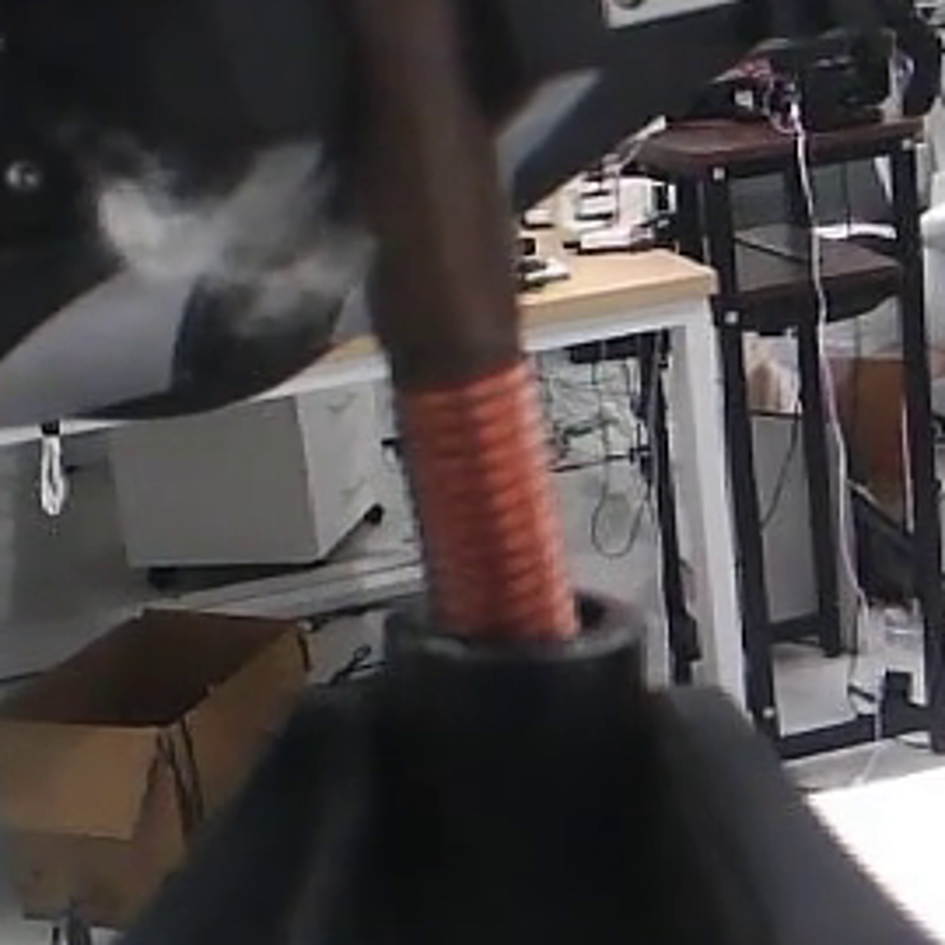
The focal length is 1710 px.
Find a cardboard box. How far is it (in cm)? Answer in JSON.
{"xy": [138, 736], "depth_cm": 196.3}
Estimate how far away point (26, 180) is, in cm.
15.7
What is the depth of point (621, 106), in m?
0.199
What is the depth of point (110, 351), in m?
0.153
